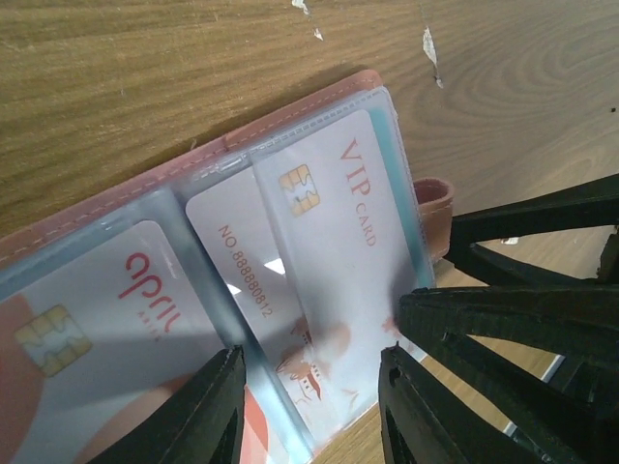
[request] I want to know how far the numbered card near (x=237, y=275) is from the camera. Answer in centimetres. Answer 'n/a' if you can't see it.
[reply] 9.1 cm.
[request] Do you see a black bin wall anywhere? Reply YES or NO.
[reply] NO.
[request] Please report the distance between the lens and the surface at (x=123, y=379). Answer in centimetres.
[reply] 7.6 cm.
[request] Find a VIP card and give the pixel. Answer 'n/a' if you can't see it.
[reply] (x=338, y=243)
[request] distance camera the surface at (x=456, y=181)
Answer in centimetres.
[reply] 15.9 cm.
